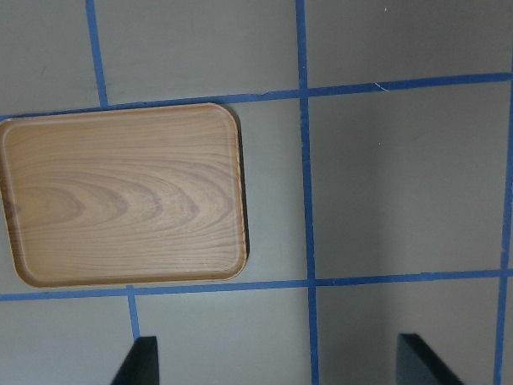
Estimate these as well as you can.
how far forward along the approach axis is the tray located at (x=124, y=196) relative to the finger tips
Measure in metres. 0.349
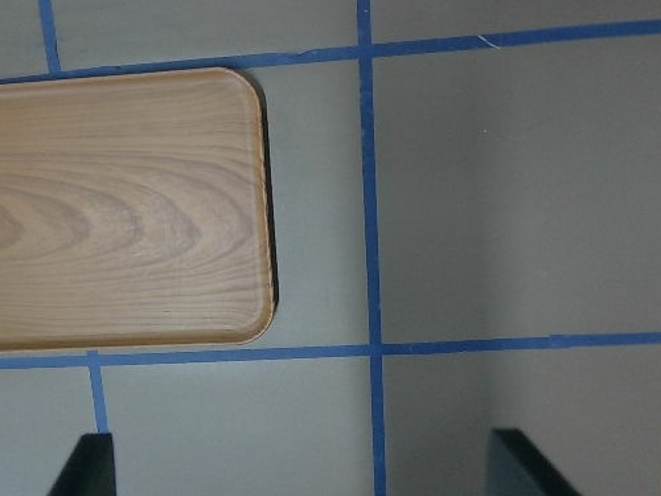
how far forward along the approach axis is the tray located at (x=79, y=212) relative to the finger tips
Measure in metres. 0.354
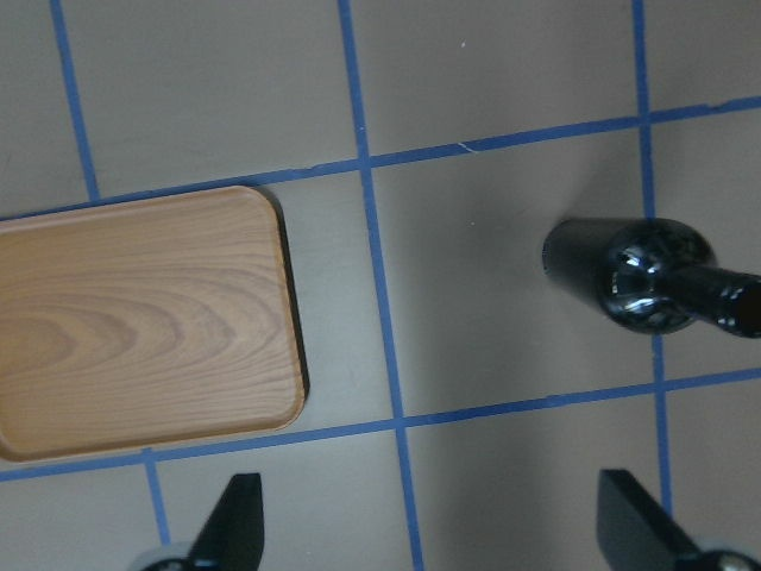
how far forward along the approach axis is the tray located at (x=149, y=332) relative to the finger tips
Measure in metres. 0.350
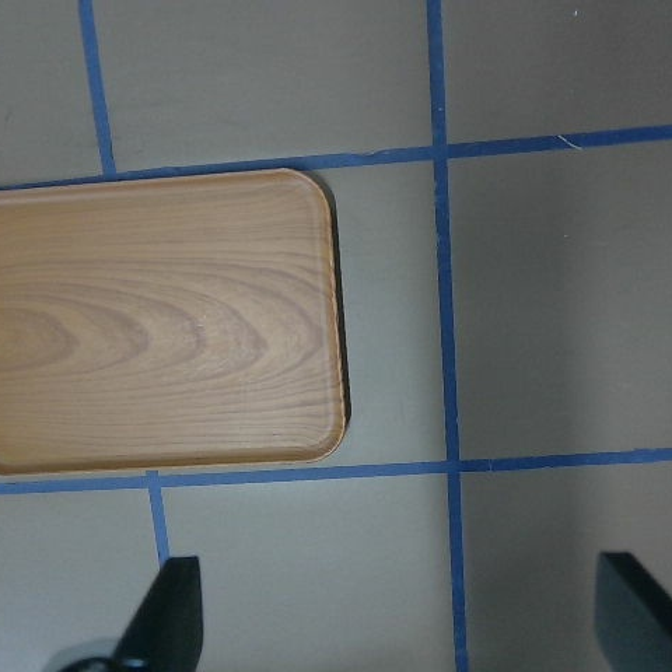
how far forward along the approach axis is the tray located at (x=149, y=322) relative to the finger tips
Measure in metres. 0.349
